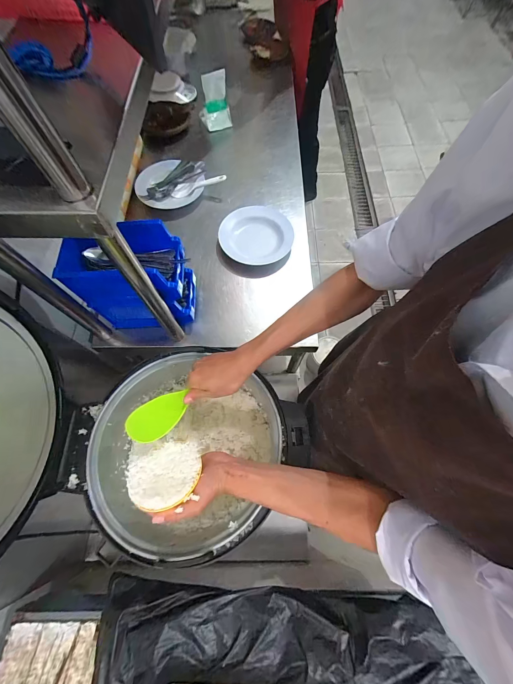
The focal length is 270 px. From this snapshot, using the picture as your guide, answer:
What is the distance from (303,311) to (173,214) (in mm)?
665

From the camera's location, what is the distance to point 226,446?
2.124 feet

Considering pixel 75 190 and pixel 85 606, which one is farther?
pixel 85 606

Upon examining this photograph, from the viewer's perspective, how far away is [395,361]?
0.864 feet

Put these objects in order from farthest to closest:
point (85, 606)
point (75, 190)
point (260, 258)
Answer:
point (260, 258), point (85, 606), point (75, 190)

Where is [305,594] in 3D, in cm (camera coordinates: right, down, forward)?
(9.0, 46.9, 49.5)

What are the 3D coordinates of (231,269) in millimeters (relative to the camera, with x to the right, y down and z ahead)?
(-75, -213, 786)

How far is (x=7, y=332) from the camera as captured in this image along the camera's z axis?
357mm

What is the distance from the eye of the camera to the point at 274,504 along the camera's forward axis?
37.6 centimetres

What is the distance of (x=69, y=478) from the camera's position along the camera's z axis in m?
0.469

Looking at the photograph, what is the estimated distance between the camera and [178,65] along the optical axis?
3.707ft

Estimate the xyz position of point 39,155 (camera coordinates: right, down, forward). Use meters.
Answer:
(-0.223, -0.191, 0.273)

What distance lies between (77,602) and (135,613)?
0.461 ft

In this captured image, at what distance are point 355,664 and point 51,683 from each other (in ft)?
1.629

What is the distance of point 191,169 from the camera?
0.898 meters

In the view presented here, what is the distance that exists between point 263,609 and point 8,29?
112.3cm

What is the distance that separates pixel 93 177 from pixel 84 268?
0.263 meters

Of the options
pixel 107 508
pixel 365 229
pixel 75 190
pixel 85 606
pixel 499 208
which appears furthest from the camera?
pixel 365 229

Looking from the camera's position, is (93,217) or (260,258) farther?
(260,258)

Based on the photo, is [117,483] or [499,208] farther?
[117,483]

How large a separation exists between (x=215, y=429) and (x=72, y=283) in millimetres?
448

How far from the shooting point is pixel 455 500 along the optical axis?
0.203 metres

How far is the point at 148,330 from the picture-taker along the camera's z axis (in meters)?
0.732
